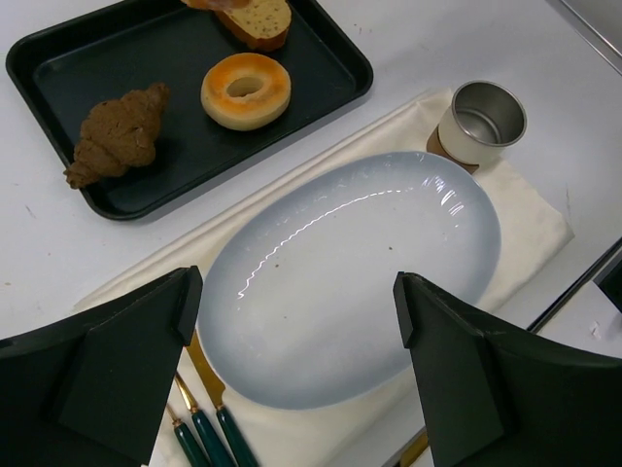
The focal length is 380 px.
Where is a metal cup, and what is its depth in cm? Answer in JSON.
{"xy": [484, 121], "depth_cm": 41.6}
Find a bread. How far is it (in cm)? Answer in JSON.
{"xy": [259, 24], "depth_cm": 44.1}
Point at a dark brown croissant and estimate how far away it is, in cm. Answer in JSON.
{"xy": [120, 130], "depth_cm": 33.9}
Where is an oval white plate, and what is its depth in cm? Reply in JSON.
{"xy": [298, 330], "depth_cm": 35.3}
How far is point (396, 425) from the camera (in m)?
0.347
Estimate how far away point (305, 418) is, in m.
0.334
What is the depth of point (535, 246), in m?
0.417
